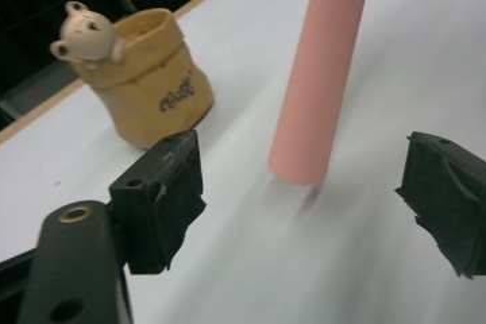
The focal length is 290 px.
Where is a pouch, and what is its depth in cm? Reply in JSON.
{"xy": [154, 81], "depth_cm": 20.1}
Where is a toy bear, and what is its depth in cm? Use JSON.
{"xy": [87, 35], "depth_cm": 16.4}
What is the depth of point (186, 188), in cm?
9.6
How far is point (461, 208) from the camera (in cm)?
7.9
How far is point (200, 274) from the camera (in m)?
0.153
